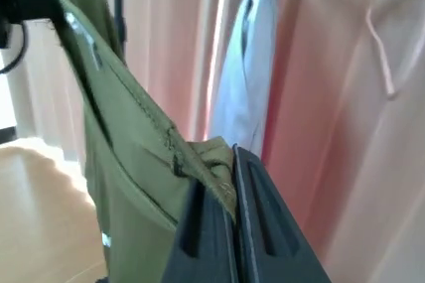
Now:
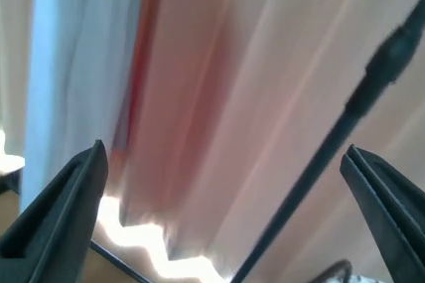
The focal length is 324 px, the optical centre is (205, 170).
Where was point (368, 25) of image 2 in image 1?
out of view
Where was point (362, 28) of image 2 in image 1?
out of view
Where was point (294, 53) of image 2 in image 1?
[410, 162]
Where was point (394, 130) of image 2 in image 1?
out of view
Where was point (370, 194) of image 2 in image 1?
on the gripper
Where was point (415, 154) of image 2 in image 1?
out of view
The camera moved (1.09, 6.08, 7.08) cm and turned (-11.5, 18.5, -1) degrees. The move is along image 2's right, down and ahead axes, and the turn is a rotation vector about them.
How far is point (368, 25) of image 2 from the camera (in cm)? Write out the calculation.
In image 1: out of view, so can't triangulate
Depth ≈ 42.5 cm
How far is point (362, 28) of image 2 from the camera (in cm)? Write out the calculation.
In image 1: out of view, so can't triangulate
Depth ≈ 43.0 cm
